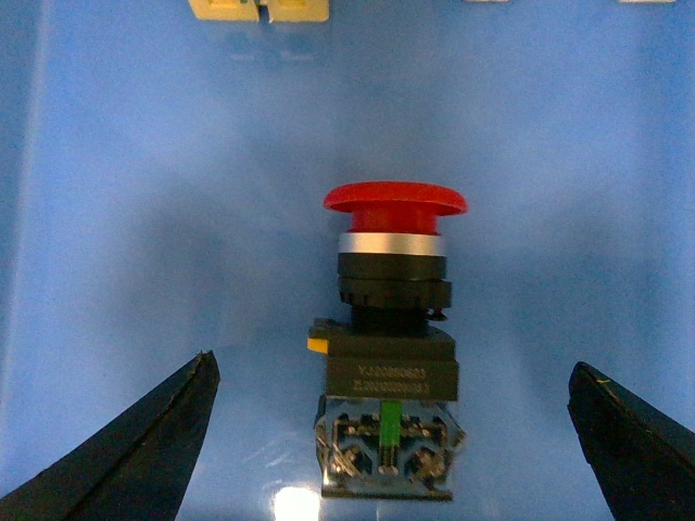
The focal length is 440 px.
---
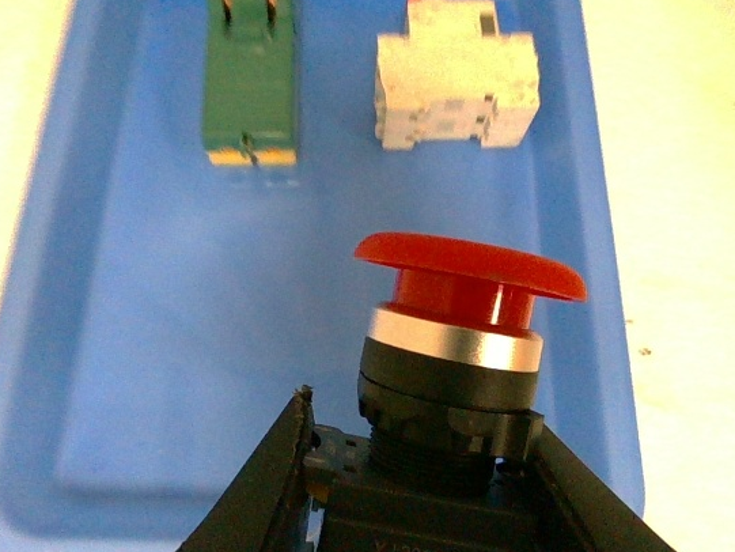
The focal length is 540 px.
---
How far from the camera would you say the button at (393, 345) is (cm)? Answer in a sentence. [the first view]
It's roughly 10.5 cm from the lens.
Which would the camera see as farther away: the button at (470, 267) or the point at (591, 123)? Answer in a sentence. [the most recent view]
The point at (591, 123) is more distant.
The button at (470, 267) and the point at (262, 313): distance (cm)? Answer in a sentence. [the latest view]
It comes to 18.3 cm.
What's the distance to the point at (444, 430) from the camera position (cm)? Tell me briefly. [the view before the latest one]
10.7 cm, roughly.
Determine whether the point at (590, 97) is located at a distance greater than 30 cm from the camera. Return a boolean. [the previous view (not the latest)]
false
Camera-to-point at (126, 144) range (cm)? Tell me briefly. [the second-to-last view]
Somewhere near 14.5 cm.
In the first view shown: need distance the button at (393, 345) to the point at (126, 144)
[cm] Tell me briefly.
Approximately 11.2 cm.
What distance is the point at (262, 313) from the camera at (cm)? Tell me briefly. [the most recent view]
Roughly 24.8 cm from the viewpoint.
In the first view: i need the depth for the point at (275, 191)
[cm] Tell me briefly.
About 14.6 cm from the camera.
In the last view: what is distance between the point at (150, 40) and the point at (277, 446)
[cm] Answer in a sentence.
That's roughly 28.3 cm.
